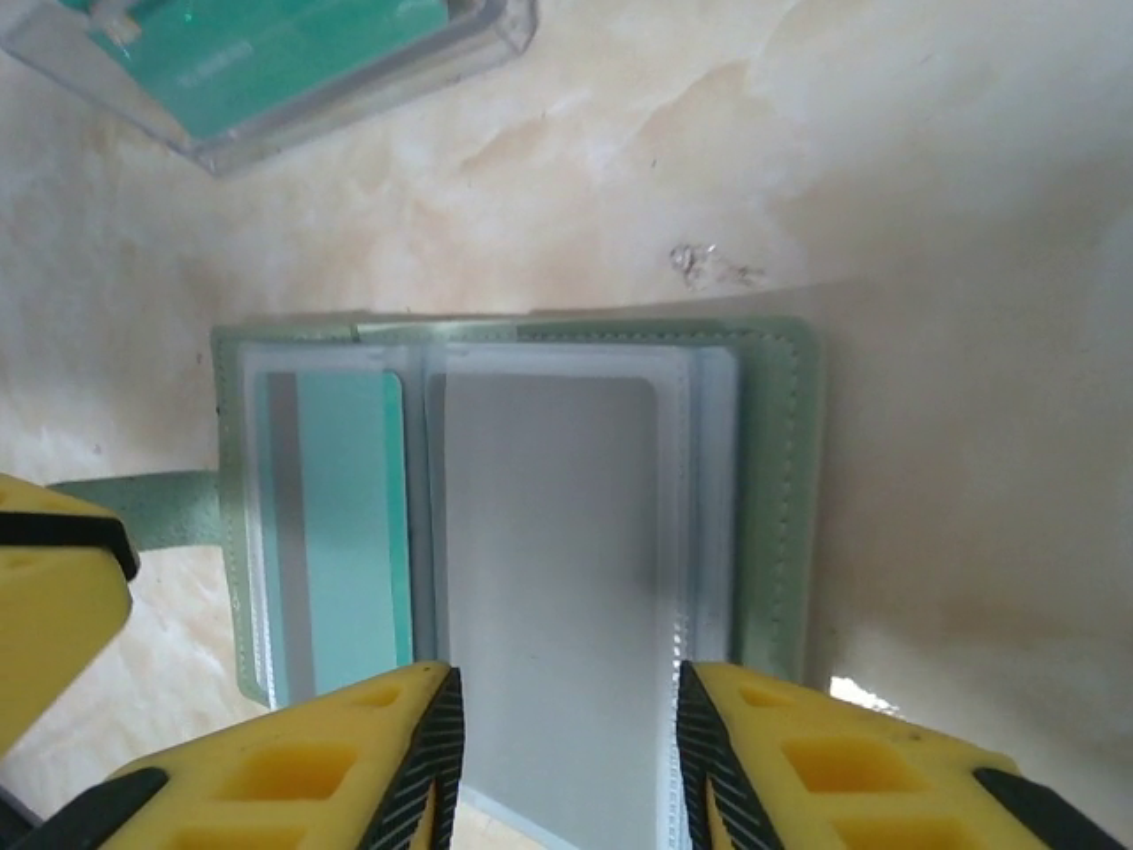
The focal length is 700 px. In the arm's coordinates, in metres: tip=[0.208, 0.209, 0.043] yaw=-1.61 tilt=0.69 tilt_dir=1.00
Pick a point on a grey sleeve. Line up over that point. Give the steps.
Grey sleeve: pixel (558, 532)
Spot straight below the gripper: (664, 629)
Error right in the picture ~ -0.022 m
Error up in the picture ~ 0.014 m
Picture right, in the arm's axes = (cos(yaw), sin(yaw)) = (cos(-1.61), sin(-1.61)) = (-0.039, -0.999)
Picture up, in the arm's axes = (-sin(yaw), cos(yaw)) = (0.999, -0.039)
Move = error right * picture right + error up * picture up = -0.022 * (-0.039, -0.999) + 0.014 * (0.999, -0.039) = (0.015, 0.021) m
Goal = tip + move = (0.208, 0.209) + (0.015, 0.021) = (0.223, 0.230) m
Distance to move = sqrt(0.015**2 + 0.021**2) = 0.026 m
Lined up before the move (within 0.02 m)? 0.026 >= 0.02, so no
